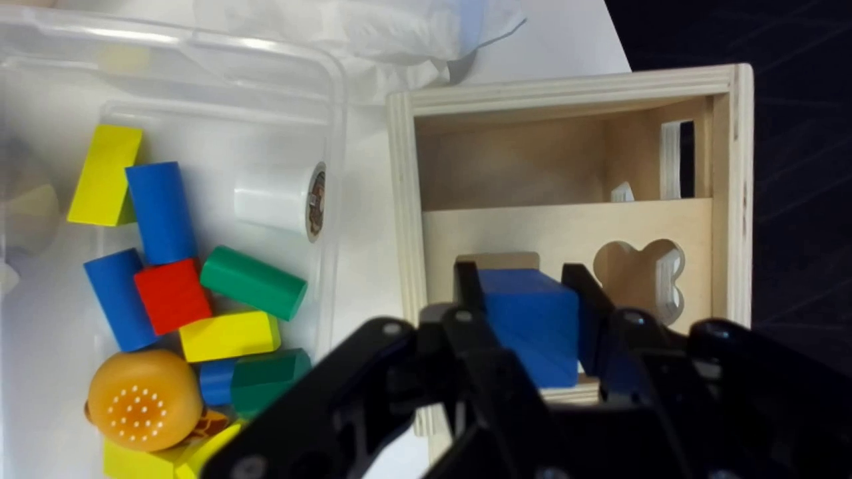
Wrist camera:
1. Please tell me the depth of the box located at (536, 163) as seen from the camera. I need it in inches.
12.8 inches, roughly.
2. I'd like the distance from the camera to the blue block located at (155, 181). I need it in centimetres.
29.4 centimetres, roughly.
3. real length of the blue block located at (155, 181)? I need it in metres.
Looks like 0.060 metres.
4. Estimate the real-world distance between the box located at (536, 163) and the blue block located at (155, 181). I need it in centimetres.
23.9 centimetres
